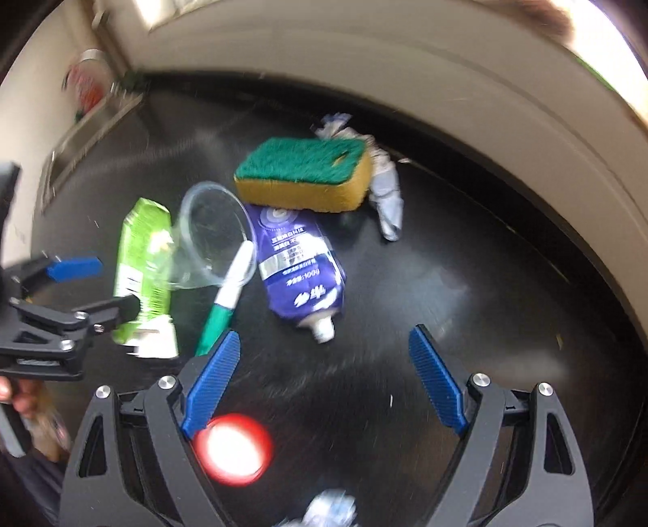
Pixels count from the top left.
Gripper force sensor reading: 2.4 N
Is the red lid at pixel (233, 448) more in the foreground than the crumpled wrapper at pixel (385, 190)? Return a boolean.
True
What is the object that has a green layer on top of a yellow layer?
A scouring sponge
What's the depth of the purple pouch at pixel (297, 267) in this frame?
158 mm.
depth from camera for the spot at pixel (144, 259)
153 mm.
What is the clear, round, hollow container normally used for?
Holding drinks or other contents
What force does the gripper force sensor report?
2.4 N
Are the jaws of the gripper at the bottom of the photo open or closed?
The jaws are open, with a wide gap between them.
